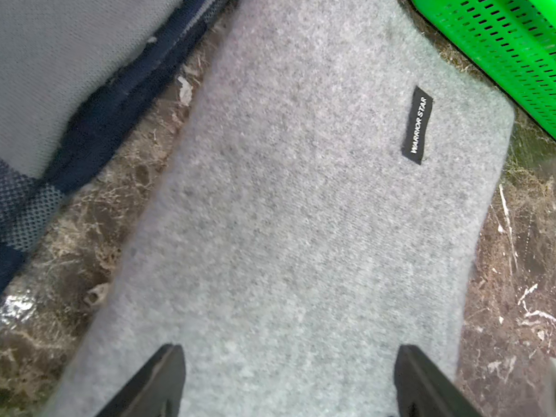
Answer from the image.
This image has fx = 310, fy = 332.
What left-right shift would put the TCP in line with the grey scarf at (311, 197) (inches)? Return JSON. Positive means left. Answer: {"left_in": -0.5}
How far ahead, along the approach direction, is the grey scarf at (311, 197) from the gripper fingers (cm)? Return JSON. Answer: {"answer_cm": 9.4}
